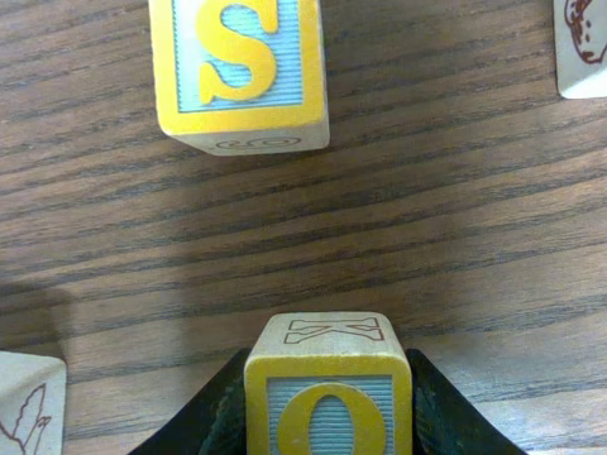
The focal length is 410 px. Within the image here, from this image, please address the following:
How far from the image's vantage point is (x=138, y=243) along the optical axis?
0.107 meters

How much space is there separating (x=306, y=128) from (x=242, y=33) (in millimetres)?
20

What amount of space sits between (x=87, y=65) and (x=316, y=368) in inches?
3.66

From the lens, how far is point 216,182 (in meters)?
0.104

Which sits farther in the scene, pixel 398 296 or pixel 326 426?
pixel 398 296

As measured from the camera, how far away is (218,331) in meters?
0.106

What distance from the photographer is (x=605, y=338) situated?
3.80 inches

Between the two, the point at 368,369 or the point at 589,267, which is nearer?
the point at 368,369

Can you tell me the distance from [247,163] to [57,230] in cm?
5.2

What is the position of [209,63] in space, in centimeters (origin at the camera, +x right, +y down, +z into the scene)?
(-1.6, -2.9, 7.2)

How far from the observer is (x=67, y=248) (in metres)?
0.108

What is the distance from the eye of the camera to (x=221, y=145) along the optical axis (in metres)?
0.088

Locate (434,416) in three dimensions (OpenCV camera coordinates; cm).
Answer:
(2.2, 3.1, 6.6)

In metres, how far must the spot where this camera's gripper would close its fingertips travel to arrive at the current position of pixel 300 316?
0.014

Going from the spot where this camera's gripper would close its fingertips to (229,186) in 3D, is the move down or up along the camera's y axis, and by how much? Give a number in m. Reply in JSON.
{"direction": "up", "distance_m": 0.044}

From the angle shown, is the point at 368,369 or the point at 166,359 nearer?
the point at 368,369

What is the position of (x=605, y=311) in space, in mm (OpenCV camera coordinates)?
(74, 21, 96)

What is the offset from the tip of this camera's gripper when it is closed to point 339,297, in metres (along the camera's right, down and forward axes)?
(0.005, -0.016, 0.007)

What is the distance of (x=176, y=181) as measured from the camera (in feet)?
0.344

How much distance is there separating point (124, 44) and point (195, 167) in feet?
0.117

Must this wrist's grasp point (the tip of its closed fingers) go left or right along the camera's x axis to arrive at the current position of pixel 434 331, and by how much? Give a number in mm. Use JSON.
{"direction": "right", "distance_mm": 29}

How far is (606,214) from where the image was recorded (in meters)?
0.095

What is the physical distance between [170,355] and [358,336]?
53 millimetres

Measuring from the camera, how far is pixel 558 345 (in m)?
0.098

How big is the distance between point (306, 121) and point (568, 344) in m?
0.084
